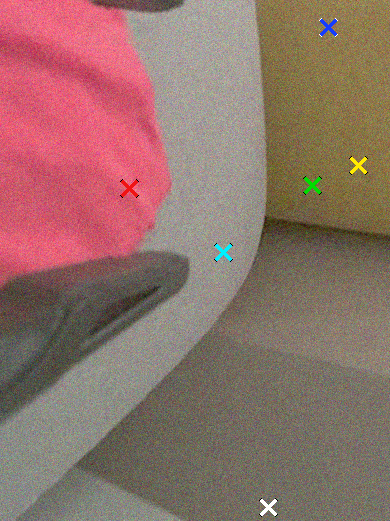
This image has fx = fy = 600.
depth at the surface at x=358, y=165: 552 millimetres.
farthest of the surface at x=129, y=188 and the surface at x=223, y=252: The surface at x=223, y=252.
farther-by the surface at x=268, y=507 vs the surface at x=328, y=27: 110 millimetres.
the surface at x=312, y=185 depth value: 595 millimetres.
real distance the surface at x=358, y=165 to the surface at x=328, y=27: 132 millimetres.
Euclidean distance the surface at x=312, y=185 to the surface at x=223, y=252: 189 millimetres.
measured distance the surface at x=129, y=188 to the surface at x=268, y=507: 434 millimetres.
